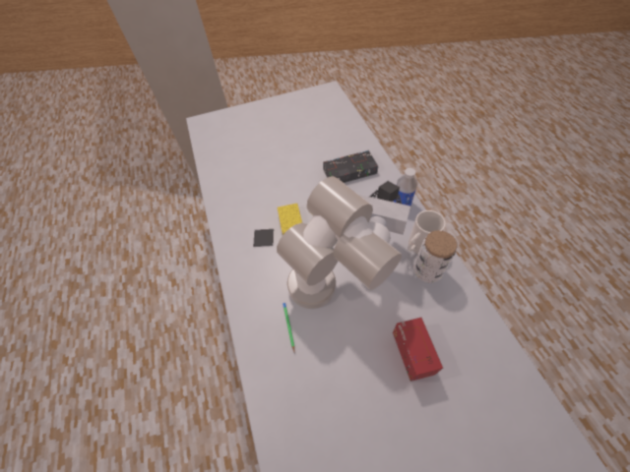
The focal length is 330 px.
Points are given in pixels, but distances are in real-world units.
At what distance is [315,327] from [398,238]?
369mm

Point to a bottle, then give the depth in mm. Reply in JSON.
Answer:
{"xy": [407, 187], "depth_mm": 976}

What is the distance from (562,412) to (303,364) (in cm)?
58.4

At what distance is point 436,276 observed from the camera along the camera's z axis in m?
0.885

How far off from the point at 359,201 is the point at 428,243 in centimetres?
23.9

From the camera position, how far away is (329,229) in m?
0.724

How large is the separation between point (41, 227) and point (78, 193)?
0.997 ft

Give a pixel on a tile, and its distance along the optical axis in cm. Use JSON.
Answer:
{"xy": [263, 237], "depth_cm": 102.6}

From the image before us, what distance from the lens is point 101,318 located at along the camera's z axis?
5.667 ft

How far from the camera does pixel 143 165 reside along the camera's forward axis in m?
2.351

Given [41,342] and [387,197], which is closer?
[387,197]

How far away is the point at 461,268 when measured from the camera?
0.939 meters

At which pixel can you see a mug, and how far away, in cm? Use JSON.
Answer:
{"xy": [426, 223], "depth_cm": 96.6}

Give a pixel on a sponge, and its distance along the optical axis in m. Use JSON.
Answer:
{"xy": [288, 216], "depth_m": 1.024}

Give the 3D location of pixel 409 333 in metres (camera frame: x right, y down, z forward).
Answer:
(0.218, 0.227, 0.772)

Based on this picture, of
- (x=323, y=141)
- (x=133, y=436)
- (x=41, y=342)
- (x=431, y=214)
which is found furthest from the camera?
(x=41, y=342)

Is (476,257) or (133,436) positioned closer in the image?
(133,436)

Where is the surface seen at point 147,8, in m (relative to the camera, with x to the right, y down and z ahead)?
(-0.643, -0.873, 1.276)

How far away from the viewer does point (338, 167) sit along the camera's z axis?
1.130 m

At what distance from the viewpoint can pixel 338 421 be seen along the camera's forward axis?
74.5 centimetres

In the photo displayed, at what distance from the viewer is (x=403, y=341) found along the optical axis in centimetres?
76.9
